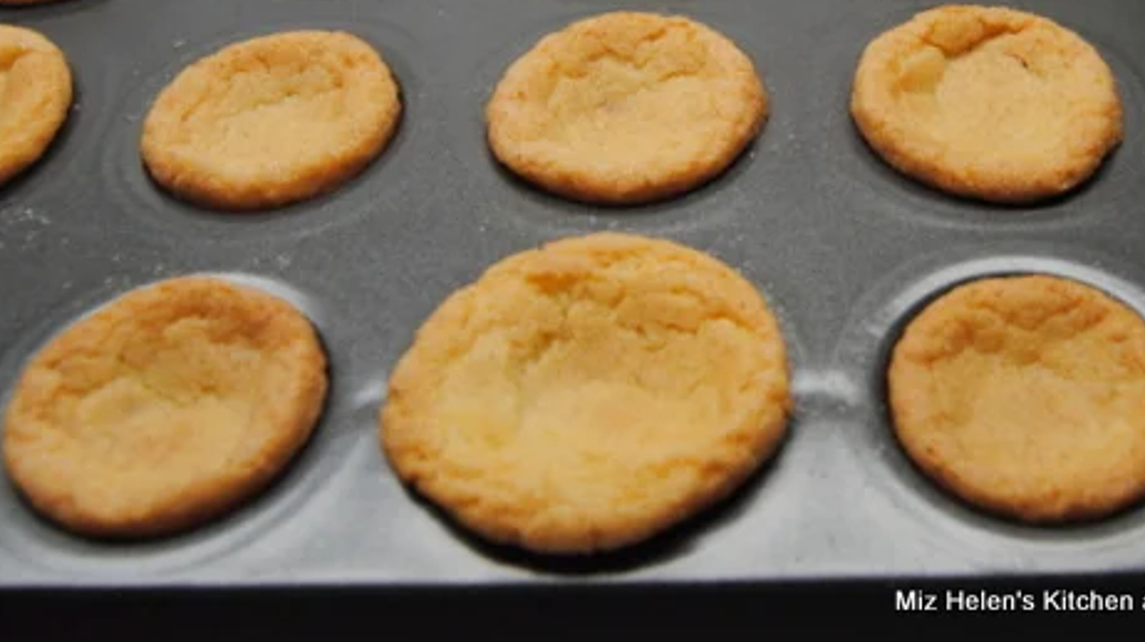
Operator: Depth estimate for the golden brown cookie located at [588, 392], please.
Robot: 30.8 cm
Operator: Is the point at [159, 1] in front of the point at [477, 335], as seen from the camera? Write 1 for yes and 0 for no.
Robot: 0
Operator: What's the distance to the point at [273, 209] from the camera position?
Robot: 33.3 cm
Operator: how far away is the point at [702, 241] from the camera in this shot
Robot: 32.6 cm
Operator: Calculate the distance from the point at [477, 335] to the golden brown cookie located at [588, 392].
Robot: 1.8 cm
